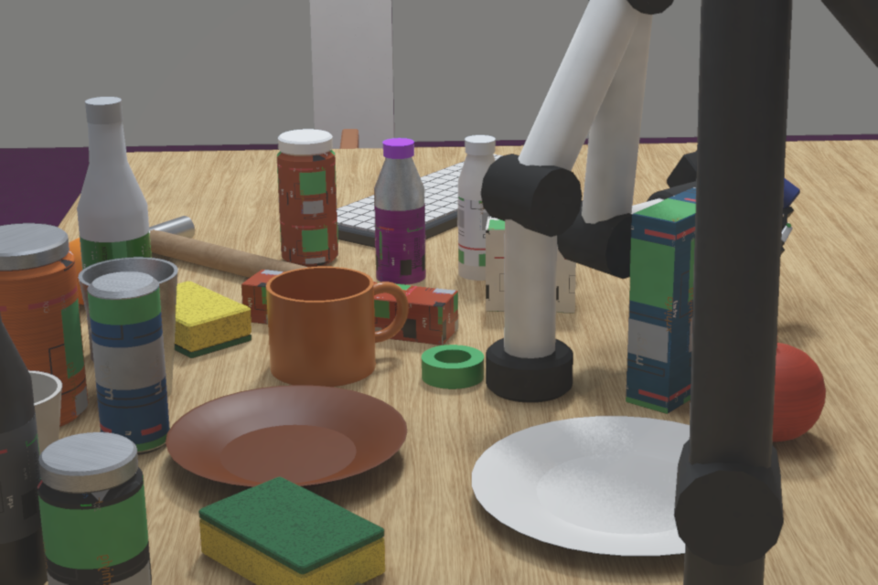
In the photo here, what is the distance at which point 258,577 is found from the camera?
3.272 feet

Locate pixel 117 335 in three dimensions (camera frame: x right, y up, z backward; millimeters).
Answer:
(-239, -32, -1150)

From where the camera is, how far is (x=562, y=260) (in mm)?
1454

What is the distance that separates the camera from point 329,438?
1.204 metres

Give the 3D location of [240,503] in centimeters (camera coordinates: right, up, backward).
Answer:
(-13.3, -14.2, -104.0)

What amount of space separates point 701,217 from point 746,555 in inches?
7.28

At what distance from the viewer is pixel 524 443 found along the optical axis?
117.2cm

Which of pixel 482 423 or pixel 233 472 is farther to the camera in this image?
pixel 482 423

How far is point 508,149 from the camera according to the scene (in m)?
2.057

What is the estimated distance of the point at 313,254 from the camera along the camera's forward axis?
1.596m

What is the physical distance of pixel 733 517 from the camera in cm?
81.8

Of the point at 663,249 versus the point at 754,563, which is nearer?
the point at 754,563

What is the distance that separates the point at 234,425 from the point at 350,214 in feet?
1.792

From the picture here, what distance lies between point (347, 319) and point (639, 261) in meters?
0.250

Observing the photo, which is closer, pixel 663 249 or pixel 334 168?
pixel 663 249

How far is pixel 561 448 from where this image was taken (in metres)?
1.173

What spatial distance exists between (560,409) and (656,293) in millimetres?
125
